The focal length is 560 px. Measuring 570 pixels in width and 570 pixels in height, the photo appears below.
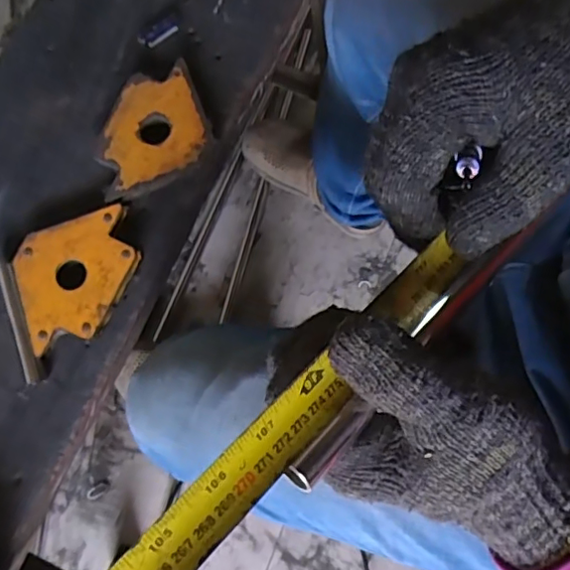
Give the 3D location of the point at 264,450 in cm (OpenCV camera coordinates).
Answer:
(-0.8, 6.2, 21.0)

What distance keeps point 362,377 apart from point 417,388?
2.1 centimetres

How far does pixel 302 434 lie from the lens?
0.216m

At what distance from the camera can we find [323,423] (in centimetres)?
21.9

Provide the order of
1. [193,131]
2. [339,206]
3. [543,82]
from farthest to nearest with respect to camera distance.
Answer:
[339,206]
[193,131]
[543,82]

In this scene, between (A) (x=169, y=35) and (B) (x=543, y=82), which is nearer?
(B) (x=543, y=82)

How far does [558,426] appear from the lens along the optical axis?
34.0 centimetres

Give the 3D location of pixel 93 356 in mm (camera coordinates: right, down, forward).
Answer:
(-173, 64, 510)

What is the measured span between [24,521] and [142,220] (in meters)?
0.285

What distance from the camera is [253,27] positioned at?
0.560 meters

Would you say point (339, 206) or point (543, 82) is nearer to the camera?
point (543, 82)

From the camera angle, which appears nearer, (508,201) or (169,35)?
(508,201)

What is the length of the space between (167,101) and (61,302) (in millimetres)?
208

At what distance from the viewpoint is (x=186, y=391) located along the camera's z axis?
37.4cm

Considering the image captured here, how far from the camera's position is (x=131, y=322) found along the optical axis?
20.33 inches

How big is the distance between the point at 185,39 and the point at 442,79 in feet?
1.355

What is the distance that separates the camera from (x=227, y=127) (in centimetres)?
53.5

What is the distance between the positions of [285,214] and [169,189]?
426 mm

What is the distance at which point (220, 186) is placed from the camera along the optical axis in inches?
37.12

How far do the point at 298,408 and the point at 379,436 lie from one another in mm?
40

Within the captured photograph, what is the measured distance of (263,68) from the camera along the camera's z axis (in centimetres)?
56.1

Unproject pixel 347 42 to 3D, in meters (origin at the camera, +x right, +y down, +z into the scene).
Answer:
(0.052, -0.205, 0.477)

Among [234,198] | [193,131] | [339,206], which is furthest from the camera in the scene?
[234,198]
